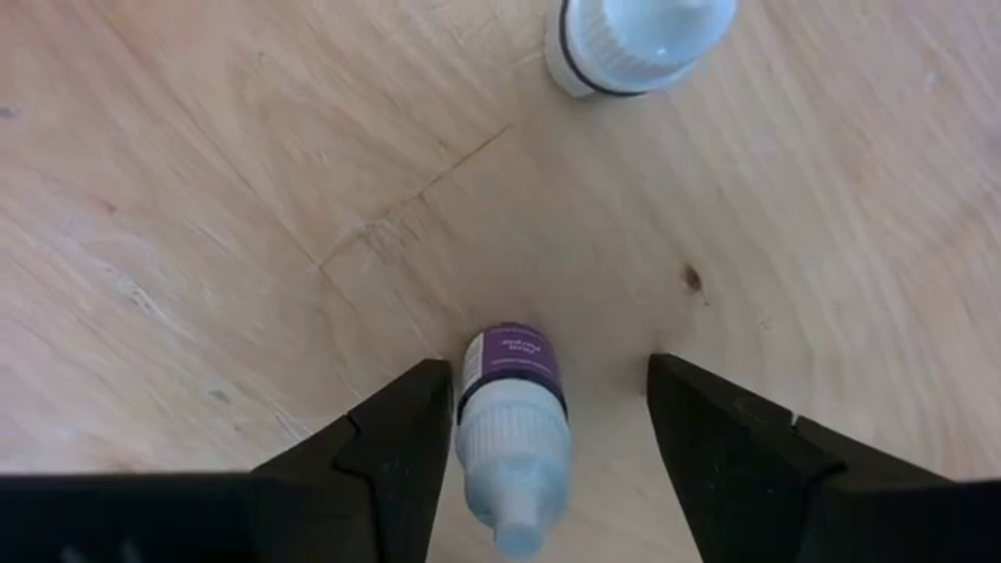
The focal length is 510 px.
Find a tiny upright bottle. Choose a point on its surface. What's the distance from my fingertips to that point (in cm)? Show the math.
Where the fingertips would meet: at (550, 370), depth ≈ 10.9 cm
Tiny upright bottle: at (509, 423), depth ≈ 8.3 cm
Forward = object depth − fingertip depth = 8.3 − 10.9 = -2.6 cm
Right of the fingertips ≈ -0.9 cm
Down from the fingertips ≈ 0.4 cm
Total distance = √(forward² + right² + down²) = √((-2.6)² + (-0.9)² + 0.4²) = 2.8 cm
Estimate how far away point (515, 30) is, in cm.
9.2
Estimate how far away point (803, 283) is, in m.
0.11
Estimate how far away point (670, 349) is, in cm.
11.1
